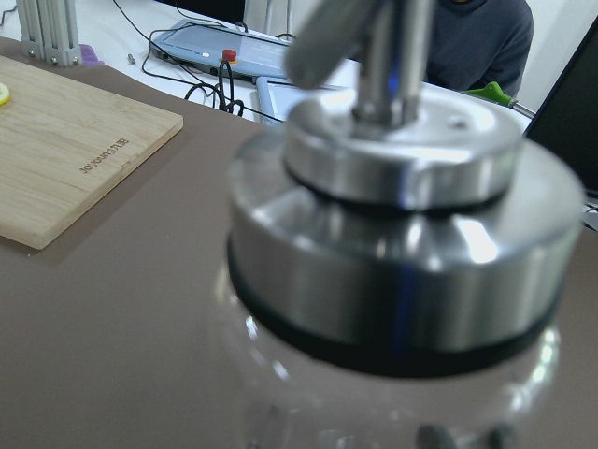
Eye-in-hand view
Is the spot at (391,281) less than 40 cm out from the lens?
yep
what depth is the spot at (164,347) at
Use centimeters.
30.1 cm
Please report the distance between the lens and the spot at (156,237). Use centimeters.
37.9 cm
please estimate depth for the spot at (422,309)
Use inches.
11.7 in
